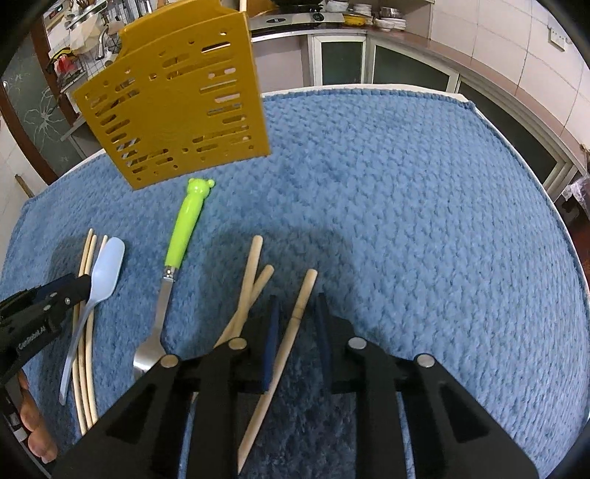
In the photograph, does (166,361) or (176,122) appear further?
(176,122)

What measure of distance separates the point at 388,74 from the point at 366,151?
3.399 ft

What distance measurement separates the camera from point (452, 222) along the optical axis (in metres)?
0.14

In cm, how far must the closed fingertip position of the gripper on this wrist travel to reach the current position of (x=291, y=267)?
2.3

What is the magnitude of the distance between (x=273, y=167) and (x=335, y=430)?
0.19 m

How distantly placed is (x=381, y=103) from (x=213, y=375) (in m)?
0.31

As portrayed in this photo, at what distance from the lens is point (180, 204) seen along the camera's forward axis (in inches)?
6.72

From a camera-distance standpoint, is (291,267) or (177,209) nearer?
(291,267)

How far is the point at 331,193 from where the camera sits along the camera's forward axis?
0.16 m

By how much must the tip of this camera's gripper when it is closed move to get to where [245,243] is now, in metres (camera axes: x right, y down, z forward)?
(-0.034, -0.036, 0.017)

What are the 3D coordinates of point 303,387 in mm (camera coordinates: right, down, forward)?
(4, 76, 101)

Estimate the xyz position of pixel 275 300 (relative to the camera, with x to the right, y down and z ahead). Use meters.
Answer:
(-0.011, 0.030, 0.115)

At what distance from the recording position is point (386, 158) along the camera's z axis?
0.18 m

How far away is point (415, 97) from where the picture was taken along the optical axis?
0.25m

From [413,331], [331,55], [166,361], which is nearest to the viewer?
[166,361]

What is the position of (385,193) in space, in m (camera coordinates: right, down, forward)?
(0.068, -0.037, 0.161)

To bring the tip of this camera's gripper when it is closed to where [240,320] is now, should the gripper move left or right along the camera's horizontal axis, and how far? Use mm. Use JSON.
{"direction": "left", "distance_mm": 31}

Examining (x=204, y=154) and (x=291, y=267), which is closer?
(x=291, y=267)

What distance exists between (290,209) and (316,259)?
4.2cm

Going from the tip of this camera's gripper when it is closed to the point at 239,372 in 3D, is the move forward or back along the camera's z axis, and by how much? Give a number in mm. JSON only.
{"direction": "back", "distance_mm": 63}

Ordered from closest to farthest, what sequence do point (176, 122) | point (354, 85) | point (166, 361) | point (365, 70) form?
point (166, 361)
point (176, 122)
point (354, 85)
point (365, 70)

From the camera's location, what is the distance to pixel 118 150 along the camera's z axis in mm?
146

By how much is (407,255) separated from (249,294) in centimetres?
10.1

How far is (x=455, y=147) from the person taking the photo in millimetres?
190

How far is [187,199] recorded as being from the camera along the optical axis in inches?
6.17

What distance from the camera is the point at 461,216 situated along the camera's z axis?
14.6 centimetres

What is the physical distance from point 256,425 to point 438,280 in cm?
13.8
